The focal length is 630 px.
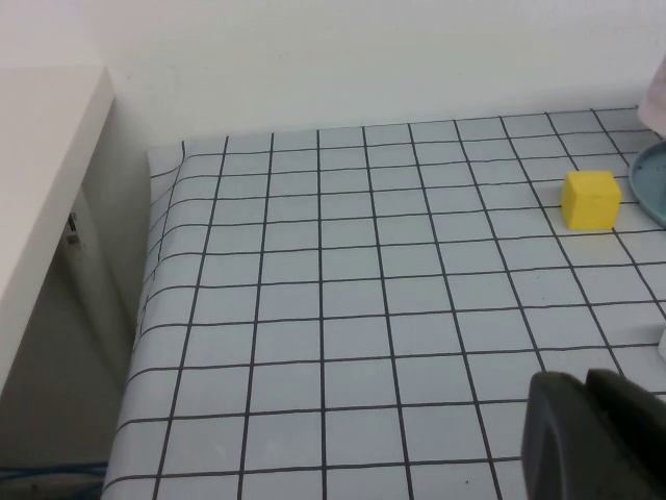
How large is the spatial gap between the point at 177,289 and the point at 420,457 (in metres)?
0.263

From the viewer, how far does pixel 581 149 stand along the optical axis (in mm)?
721

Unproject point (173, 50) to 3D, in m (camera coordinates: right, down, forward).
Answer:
(-0.174, -0.221, 0.684)

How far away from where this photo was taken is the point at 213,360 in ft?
1.625

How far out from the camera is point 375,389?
46.9 centimetres

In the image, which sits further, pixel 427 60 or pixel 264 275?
pixel 427 60

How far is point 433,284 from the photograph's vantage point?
21.83 inches

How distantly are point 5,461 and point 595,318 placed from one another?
1.113 metres

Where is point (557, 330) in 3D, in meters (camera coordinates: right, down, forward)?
(0.177, 0.059, 0.508)

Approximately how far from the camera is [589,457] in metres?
0.085

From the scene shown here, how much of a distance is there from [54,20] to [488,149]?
48.5 cm

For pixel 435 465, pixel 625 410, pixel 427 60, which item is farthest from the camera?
pixel 427 60

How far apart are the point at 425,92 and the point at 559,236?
0.244m

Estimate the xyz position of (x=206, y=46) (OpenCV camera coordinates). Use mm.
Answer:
(-138, -225, 682)

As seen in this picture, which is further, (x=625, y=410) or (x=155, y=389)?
(x=155, y=389)

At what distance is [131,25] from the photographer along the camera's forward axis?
0.662 metres

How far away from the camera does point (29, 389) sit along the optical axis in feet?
3.412

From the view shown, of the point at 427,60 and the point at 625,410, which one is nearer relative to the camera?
the point at 625,410

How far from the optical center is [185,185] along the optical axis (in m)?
0.692

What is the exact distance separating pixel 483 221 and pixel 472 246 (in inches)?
1.66

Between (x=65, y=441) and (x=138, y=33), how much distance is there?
2.623 ft

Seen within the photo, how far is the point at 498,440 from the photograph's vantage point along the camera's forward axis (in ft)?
1.417

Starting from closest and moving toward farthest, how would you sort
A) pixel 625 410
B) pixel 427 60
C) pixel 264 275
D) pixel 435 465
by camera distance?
pixel 625 410 < pixel 435 465 < pixel 264 275 < pixel 427 60
